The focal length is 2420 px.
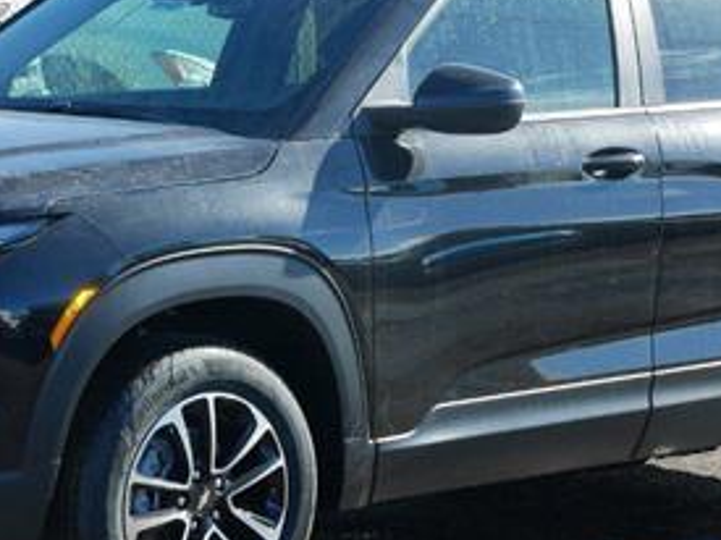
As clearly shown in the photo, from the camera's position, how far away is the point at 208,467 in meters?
5.69

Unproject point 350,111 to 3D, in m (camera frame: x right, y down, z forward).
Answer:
(-0.03, -0.40, 6.04)

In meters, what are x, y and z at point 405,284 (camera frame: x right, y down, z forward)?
(0.11, 0.04, 5.98)

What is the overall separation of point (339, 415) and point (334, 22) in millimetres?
1057

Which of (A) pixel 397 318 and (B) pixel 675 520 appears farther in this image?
(B) pixel 675 520

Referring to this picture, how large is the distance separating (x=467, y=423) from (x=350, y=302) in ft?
1.76

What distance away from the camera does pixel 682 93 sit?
6.86m

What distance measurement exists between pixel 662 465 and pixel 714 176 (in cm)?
201

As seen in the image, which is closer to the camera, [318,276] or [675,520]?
[318,276]

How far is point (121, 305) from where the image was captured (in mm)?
5416

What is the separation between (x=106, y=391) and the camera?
553cm

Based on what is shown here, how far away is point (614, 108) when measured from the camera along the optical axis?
21.8 ft

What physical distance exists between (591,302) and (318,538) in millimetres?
1207

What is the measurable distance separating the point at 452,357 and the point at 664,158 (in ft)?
3.13

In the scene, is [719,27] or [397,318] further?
[719,27]

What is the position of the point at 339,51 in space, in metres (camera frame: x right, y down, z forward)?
(-0.05, -0.56, 6.16)

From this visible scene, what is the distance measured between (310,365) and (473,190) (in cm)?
63

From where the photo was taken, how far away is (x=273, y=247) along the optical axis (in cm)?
572

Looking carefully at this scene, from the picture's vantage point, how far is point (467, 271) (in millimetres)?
6124

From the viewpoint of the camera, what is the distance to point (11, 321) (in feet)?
17.2

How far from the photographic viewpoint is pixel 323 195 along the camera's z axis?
5.88 m
